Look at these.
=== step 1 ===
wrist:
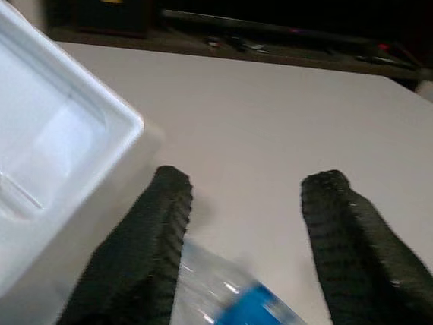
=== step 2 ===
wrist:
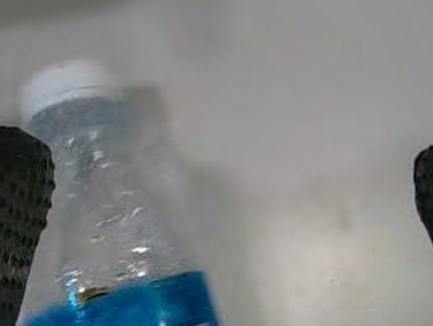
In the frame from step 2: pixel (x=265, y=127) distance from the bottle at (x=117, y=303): 8.2 cm.
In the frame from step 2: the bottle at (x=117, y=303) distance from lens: 14.5 cm.
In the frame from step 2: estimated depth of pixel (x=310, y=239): 18.6 cm.
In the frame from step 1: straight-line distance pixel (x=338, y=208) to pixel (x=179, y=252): 4.2 cm.
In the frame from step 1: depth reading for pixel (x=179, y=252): 8.0 cm.
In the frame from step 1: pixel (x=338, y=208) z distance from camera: 7.6 cm.
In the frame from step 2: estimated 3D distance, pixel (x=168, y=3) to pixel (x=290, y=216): 9.1 cm.
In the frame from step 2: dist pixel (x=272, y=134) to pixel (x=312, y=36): 4.5 cm.
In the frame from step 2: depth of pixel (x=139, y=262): 15.2 cm.
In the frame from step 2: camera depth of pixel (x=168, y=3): 20.2 cm.
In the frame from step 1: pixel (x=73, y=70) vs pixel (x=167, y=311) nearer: Pixel (x=167, y=311).
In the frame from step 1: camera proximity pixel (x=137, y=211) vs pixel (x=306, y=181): Pixel (x=137, y=211).
